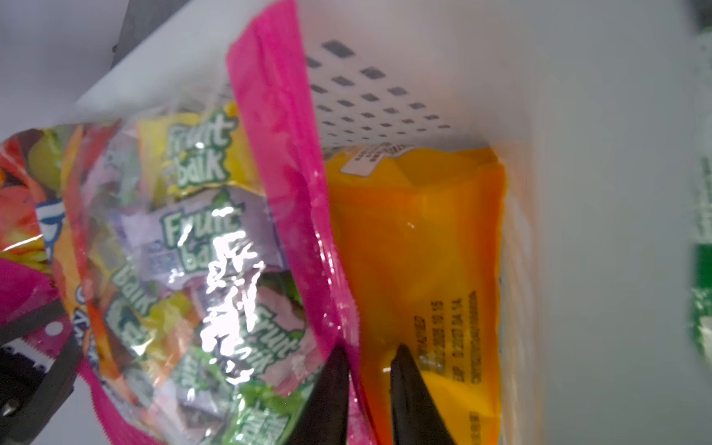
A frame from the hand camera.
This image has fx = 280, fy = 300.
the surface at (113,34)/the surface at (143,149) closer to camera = The surface at (143,149).
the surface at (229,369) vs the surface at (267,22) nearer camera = The surface at (267,22).
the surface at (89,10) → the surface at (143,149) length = 373mm.
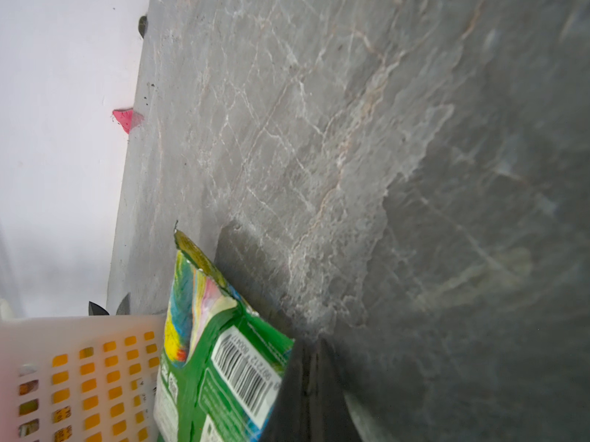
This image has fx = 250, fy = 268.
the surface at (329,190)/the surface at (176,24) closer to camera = The surface at (329,190).
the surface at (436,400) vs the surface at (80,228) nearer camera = The surface at (436,400).
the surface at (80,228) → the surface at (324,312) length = 530mm.
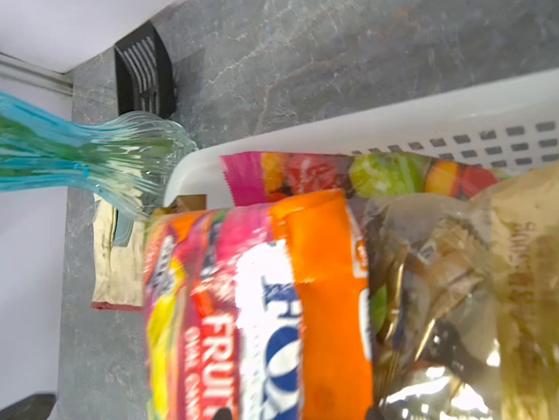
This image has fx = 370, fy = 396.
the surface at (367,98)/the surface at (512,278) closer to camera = The surface at (512,278).
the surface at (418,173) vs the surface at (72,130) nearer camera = The surface at (418,173).
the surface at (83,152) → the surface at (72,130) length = 19mm.
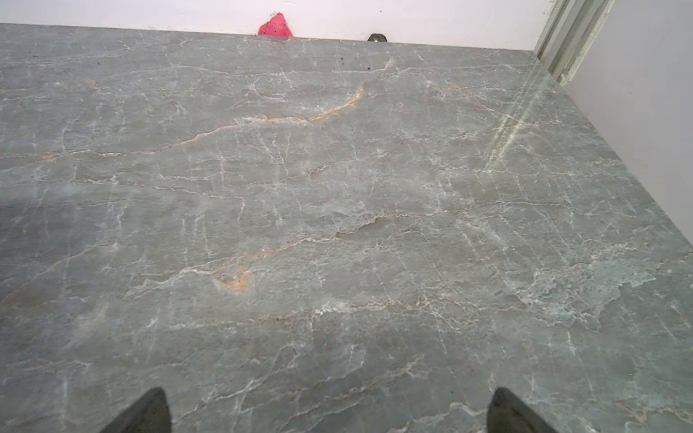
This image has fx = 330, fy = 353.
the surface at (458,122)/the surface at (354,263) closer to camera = The surface at (354,263).
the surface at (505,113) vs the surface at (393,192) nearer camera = The surface at (393,192).
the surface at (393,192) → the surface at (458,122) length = 110mm.
